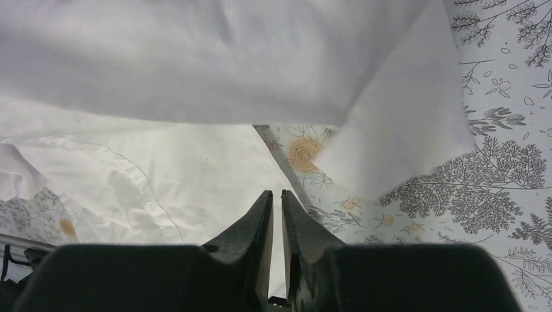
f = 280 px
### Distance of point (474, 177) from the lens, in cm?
27.7 cm

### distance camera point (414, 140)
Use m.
0.281 m

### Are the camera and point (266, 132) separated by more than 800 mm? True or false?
False

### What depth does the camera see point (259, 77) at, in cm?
30.2 cm

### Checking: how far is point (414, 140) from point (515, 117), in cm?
8.3 cm

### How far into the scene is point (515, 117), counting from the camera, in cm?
24.9 cm

